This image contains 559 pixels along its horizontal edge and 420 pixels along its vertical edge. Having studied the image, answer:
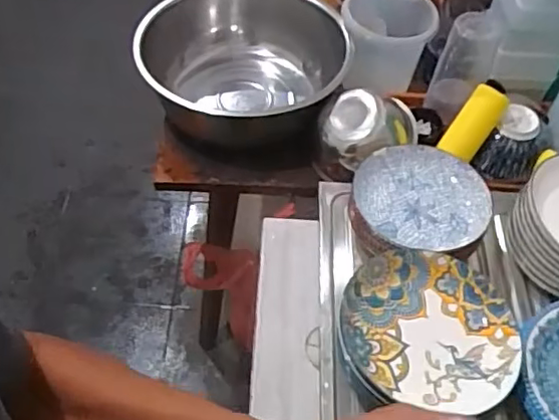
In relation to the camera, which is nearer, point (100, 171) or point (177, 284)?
point (177, 284)

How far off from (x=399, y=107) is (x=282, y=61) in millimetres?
293

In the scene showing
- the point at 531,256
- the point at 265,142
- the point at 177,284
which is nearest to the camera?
the point at 531,256

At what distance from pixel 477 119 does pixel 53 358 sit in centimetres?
80.0

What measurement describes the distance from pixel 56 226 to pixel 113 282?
302mm

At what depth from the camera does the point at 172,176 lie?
1070 millimetres

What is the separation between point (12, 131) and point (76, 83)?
1.020 feet

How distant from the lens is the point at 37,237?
1.87 m

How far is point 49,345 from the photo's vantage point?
47.4 centimetres

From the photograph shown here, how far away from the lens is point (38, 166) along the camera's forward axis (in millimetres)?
2042

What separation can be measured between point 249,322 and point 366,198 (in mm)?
795

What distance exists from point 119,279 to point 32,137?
0.71 metres

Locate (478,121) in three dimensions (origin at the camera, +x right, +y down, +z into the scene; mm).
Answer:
(329, -147, 1031)

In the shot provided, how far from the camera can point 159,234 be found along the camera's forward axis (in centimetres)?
185.8

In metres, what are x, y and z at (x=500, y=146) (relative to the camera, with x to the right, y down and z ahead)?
(0.372, -0.107, 1.050)

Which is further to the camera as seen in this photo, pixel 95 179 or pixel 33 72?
pixel 33 72

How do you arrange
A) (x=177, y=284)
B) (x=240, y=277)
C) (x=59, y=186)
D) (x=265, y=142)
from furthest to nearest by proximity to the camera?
1. (x=59, y=186)
2. (x=177, y=284)
3. (x=240, y=277)
4. (x=265, y=142)

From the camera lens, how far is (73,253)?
183.5cm

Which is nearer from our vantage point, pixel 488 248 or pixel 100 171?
pixel 488 248

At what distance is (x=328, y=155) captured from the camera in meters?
1.05

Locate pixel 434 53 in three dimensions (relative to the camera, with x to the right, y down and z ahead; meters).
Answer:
(0.292, -0.296, 1.175)

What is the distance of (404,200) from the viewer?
939 mm

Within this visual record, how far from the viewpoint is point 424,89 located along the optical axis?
3.922 feet
